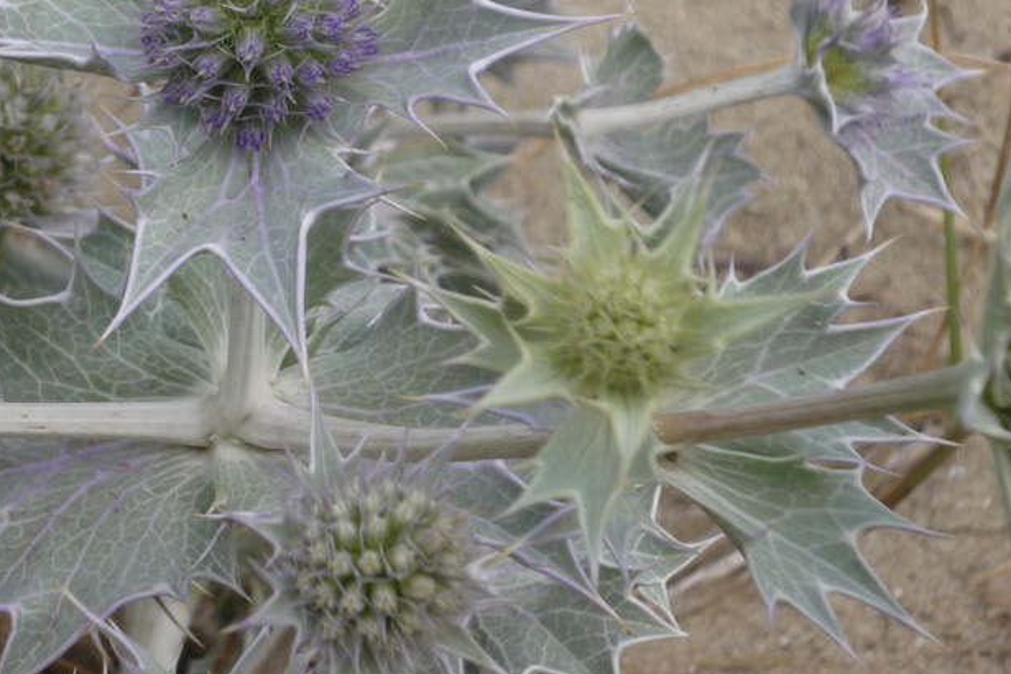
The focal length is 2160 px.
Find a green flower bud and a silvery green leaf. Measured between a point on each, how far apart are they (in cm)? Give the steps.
Green flower bud: pixel (373, 572), depth ≈ 20.2 cm
Silvery green leaf: pixel (38, 536), depth ≈ 23.8 cm
Offset in the image plane ≈ 3.5 cm
Depth offset = 23.8 - 20.2 = 3.6 cm
Total distance = sqrt(offset in the image plane^2 + depth offset^2) = sqrt(3.5^2 + 3.6^2) = 5.0 cm
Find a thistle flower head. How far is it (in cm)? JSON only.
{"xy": [870, 76], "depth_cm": 28.1}
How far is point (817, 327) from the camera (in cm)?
22.8
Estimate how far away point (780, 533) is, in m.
0.217
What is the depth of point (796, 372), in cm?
22.7
